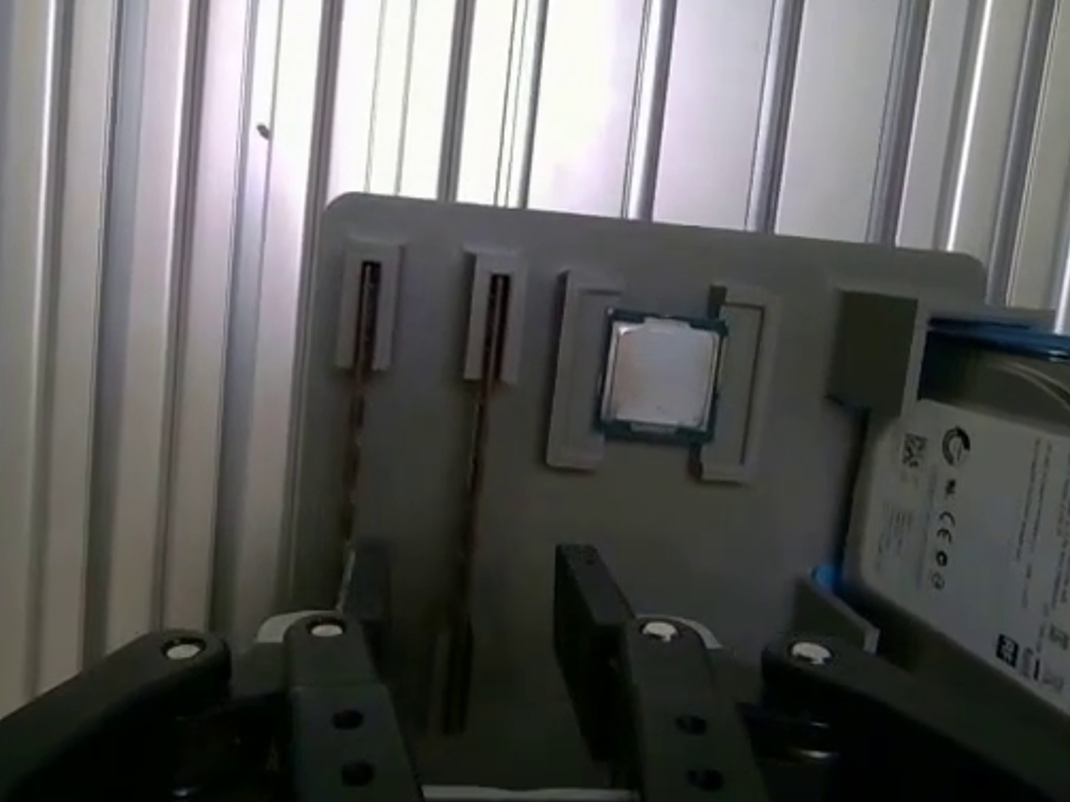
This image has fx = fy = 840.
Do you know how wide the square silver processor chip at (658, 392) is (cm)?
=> 3.3 centimeters
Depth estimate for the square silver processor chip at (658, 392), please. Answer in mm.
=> 246 millimeters
